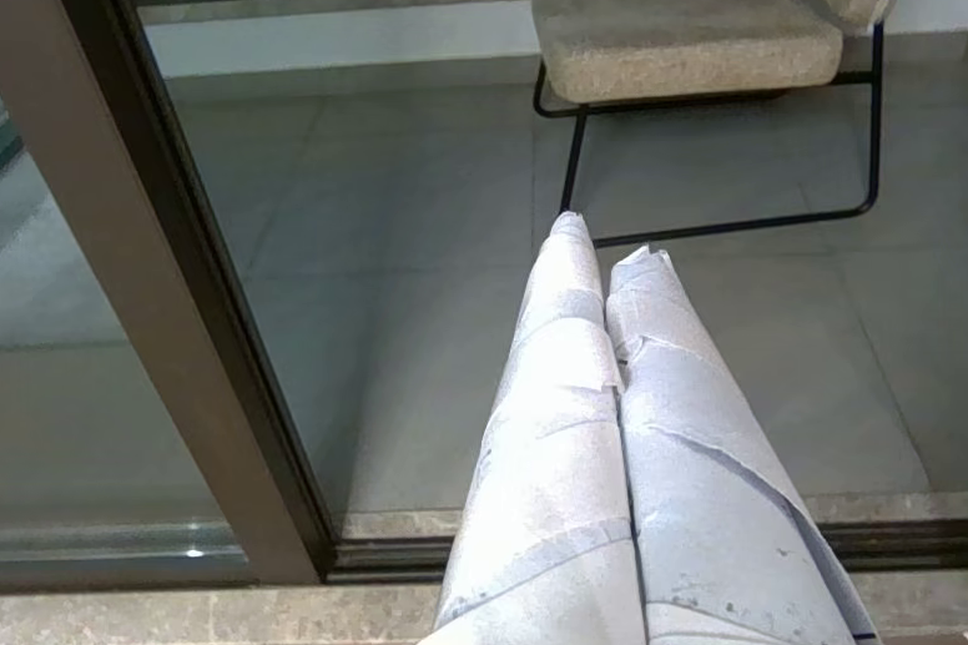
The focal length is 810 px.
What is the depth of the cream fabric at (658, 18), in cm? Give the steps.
True size: about 52.0 cm
Edges: (536, 28), (807, 8)
Apparent size = sqrt((807 - 536)^2 + (28 - 8)^2) = 272 px
Distance from the camera = focal length * true size / apparent size = 810 * 52.0 / 272 = 154.9 cm
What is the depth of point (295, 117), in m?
2.119
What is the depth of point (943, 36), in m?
2.186
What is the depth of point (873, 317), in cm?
148.9
